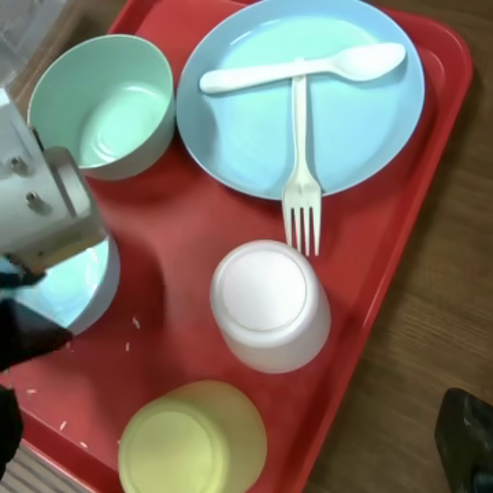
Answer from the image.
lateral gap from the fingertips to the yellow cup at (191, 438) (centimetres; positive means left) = 1.6
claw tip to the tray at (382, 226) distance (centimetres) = 24.9
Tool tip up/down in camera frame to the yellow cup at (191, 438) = down
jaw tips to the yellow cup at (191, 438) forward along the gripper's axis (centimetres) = 8.3
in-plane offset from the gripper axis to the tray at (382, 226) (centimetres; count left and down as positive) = (-11.0, 4.6)
